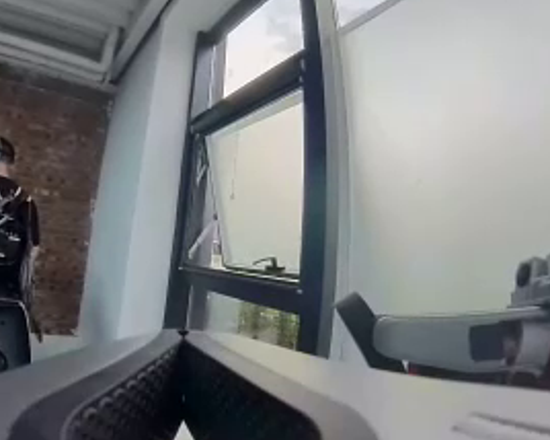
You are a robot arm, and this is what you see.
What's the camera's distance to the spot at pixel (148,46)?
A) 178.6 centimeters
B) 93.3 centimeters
A
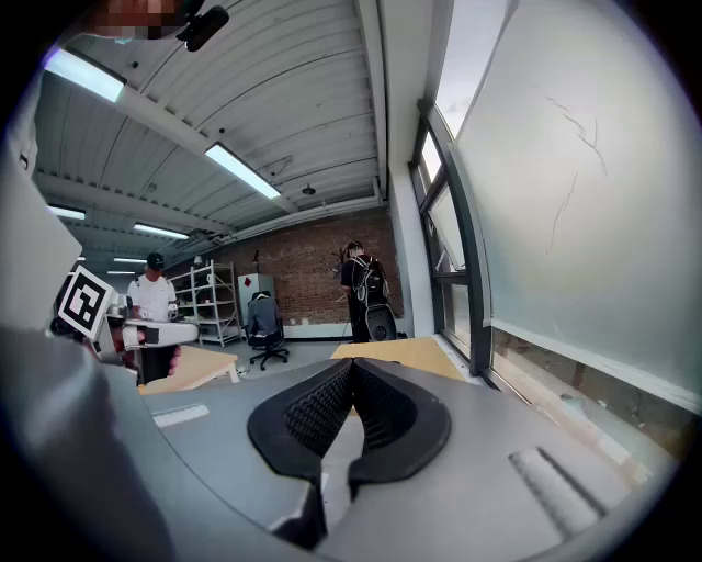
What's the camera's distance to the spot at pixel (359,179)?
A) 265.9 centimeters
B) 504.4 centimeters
A
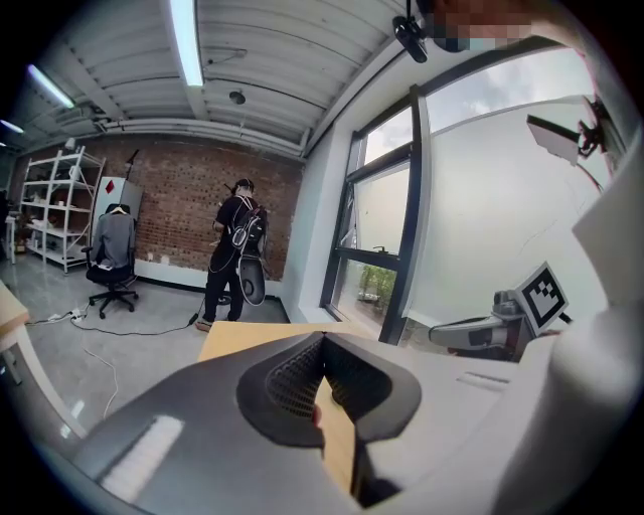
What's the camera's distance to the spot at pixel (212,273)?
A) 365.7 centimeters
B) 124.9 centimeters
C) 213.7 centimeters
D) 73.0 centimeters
B
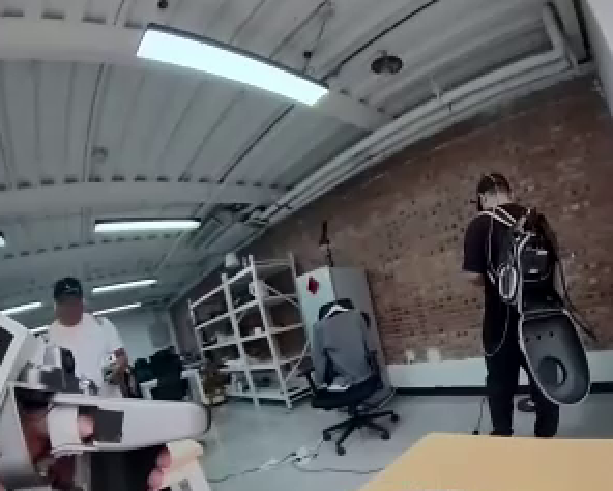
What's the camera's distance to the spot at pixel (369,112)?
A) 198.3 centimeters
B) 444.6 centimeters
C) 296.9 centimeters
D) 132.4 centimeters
C
